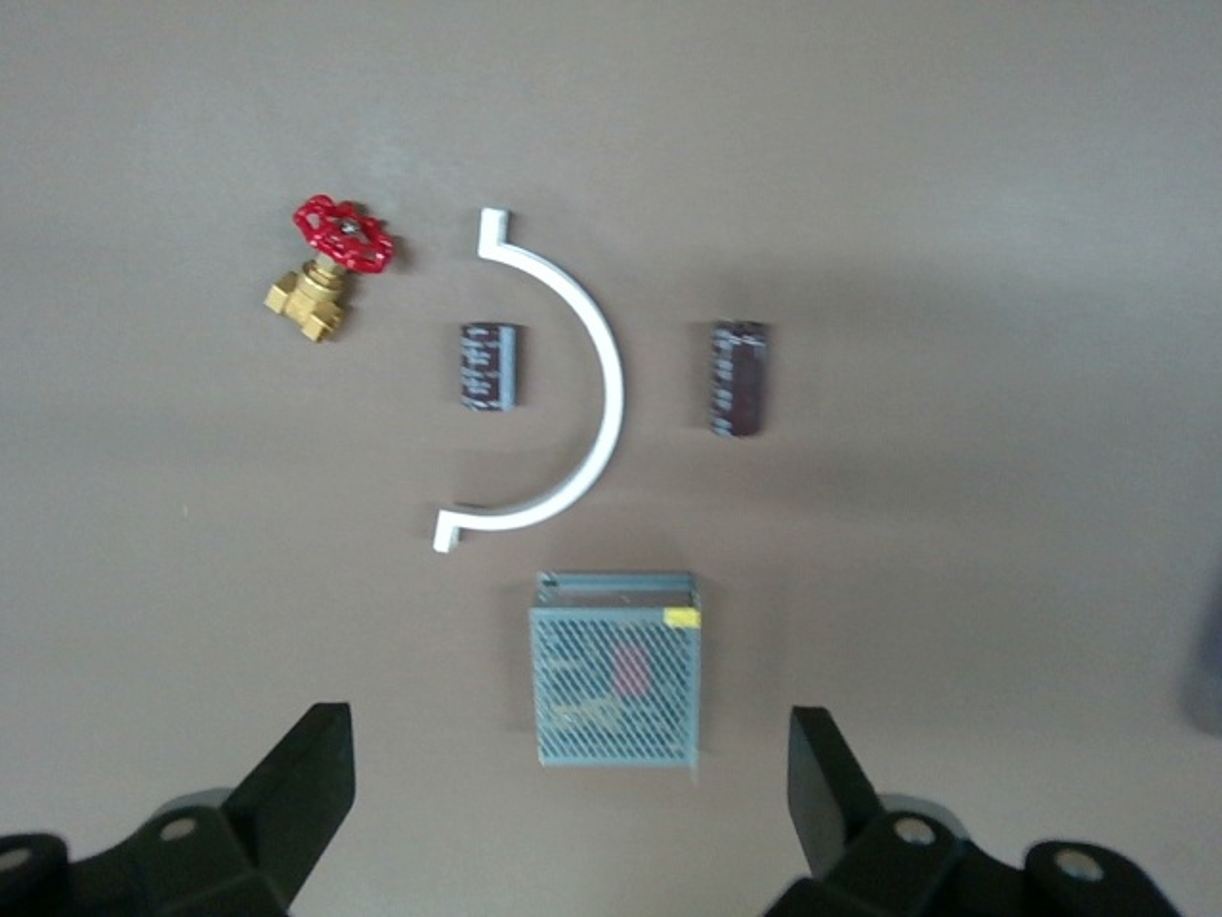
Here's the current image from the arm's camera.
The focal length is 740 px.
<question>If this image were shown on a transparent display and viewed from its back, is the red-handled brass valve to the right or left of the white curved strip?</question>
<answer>Right.</answer>
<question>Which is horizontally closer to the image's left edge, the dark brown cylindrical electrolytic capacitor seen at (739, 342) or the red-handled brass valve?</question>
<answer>The red-handled brass valve.</answer>
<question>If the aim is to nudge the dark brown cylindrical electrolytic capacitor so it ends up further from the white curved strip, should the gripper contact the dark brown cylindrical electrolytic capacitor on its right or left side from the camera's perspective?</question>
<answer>Left.</answer>
